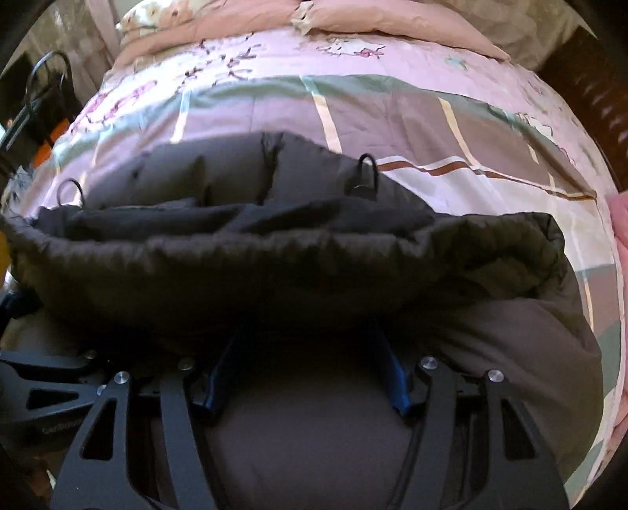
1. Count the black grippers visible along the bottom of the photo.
two
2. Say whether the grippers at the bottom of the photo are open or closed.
closed, pinching dark fabric
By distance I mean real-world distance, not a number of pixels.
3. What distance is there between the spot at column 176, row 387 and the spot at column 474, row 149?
37.3 cm
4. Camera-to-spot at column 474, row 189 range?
22.5 cm
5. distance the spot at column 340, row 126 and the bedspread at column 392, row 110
8.3 cm
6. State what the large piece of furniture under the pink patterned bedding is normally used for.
sleeping or resting
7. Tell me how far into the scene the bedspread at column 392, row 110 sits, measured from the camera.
26.9 cm
